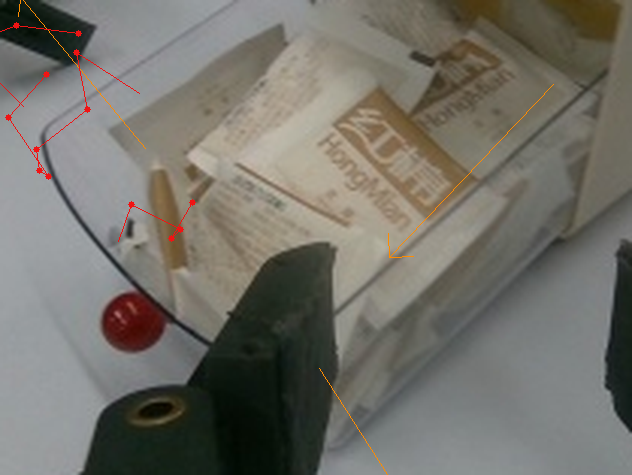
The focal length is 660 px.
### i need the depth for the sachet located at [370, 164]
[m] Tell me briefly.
The depth is 0.183 m.

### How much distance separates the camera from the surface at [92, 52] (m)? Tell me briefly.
About 0.355 m from the camera.

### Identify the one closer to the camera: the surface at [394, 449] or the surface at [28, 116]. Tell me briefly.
The surface at [394, 449].

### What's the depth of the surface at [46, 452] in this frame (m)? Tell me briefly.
Around 0.203 m.

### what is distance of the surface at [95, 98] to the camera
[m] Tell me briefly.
It's 0.213 m away.

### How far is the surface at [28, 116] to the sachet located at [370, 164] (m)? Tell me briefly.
Around 0.202 m, point to point.

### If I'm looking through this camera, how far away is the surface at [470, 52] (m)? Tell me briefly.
0.212 m from the camera.

